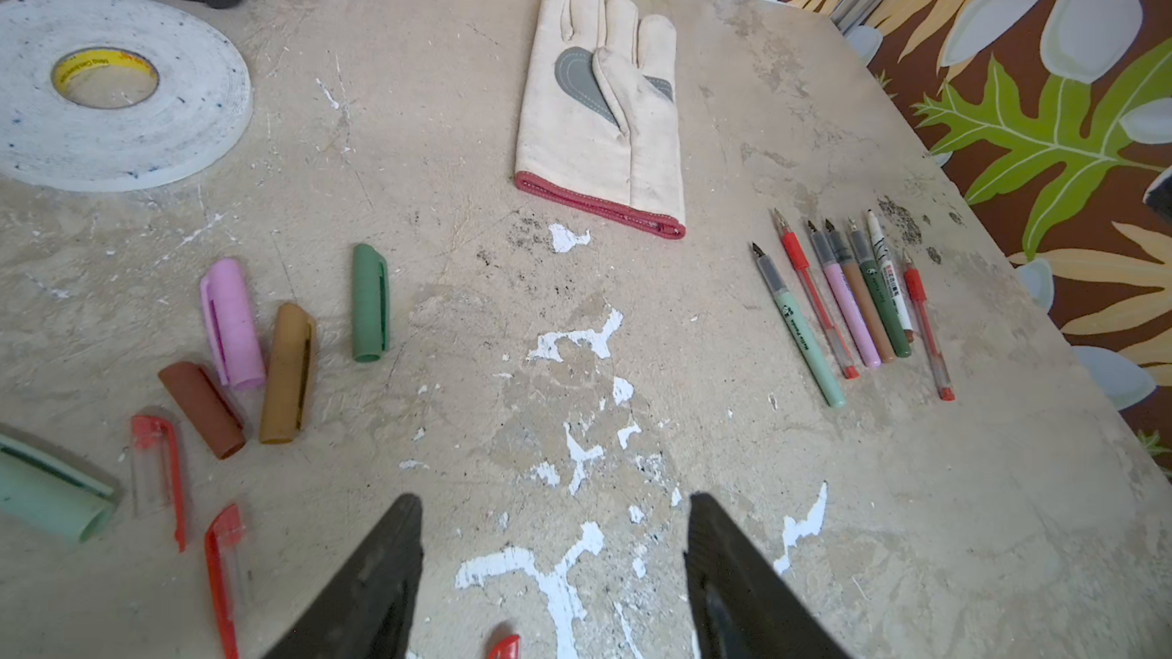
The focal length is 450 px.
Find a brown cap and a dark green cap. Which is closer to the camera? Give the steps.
Brown cap: at (202, 401), depth ~ 18.1 cm
Dark green cap: at (370, 302), depth ~ 22.2 cm
Depths: 18.1 < 22.2
Closer to the camera: brown cap
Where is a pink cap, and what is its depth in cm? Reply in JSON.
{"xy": [232, 321], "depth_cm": 19.7}
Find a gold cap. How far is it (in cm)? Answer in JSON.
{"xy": [288, 373], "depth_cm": 19.5}
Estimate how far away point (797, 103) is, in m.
0.500
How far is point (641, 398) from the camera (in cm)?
26.1
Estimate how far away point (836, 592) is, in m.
0.249
